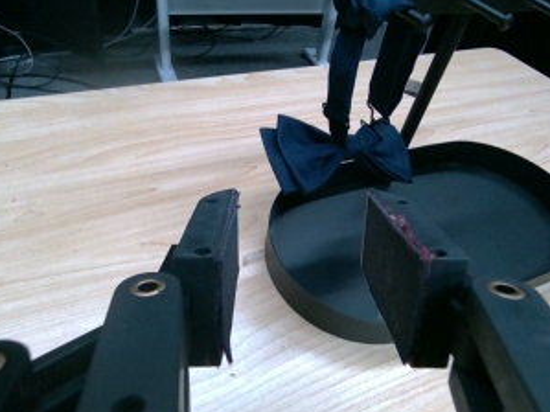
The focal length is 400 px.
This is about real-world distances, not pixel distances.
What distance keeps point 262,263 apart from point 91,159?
0.19 meters

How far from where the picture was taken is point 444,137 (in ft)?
1.55

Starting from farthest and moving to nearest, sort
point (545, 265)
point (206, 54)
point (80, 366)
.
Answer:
point (206, 54), point (545, 265), point (80, 366)

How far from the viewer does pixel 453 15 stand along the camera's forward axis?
0.896ft

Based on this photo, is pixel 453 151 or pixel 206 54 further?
pixel 206 54

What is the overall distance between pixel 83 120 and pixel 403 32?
32.8 cm

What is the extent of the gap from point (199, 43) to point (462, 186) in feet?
5.74

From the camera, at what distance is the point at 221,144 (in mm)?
408

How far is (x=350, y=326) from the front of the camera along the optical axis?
265 mm

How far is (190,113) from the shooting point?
43.7cm

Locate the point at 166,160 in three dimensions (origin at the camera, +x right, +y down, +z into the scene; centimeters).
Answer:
(-10.4, -4.3, 37.9)

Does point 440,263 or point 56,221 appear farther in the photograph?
point 56,221

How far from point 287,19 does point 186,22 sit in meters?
0.51

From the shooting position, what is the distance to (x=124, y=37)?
5.843 feet

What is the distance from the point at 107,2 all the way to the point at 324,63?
99.2 cm

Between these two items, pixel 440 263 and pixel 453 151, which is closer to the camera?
pixel 440 263

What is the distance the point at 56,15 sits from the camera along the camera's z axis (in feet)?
4.58

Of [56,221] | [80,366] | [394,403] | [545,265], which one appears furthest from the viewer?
[545,265]

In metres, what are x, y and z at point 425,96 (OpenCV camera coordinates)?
(0.119, -0.087, 0.317)

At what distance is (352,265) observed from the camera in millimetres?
319

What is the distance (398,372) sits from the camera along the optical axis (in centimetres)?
26.9

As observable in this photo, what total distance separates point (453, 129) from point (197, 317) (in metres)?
0.48

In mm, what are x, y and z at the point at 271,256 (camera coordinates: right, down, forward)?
(-3, 37, 295)
